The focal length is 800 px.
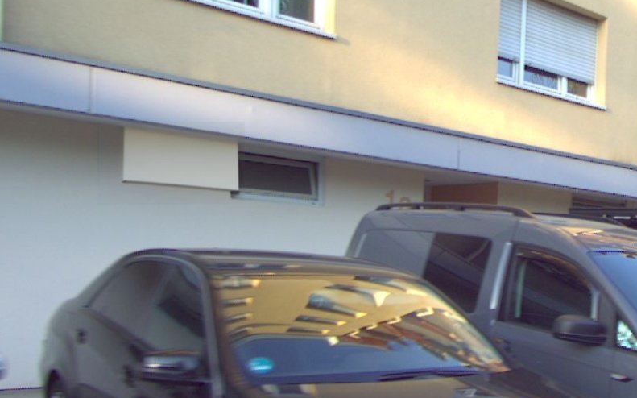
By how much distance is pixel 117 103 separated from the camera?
776cm

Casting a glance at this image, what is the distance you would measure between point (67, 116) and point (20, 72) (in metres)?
0.93

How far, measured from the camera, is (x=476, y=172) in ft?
35.3

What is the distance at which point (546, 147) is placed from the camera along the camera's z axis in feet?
35.2

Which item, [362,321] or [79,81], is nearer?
[362,321]

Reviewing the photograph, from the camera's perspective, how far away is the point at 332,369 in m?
3.39

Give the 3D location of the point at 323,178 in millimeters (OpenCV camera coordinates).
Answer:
(81, -229, 9831)

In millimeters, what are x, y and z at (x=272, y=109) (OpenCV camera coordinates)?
(-443, -873, 8589)

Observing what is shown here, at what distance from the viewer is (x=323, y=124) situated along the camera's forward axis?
8.89 metres

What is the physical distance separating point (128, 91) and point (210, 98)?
79cm

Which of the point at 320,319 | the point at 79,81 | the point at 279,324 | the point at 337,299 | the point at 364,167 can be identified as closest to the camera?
the point at 337,299

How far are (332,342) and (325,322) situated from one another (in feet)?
0.45

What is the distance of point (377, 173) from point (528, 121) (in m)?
2.79

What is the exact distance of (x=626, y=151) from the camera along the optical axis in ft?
42.1

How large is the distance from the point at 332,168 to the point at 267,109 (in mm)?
1563

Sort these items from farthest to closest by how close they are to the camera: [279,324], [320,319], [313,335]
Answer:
[279,324]
[320,319]
[313,335]

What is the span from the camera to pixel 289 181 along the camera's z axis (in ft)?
31.8

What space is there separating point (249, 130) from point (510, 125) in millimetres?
4534

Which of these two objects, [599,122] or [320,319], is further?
[599,122]

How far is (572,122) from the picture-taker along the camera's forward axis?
1213cm

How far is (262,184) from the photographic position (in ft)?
31.0

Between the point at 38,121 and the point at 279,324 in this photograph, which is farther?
the point at 38,121

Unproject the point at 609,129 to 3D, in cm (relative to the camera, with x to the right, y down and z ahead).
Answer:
(469, -111, 1258)
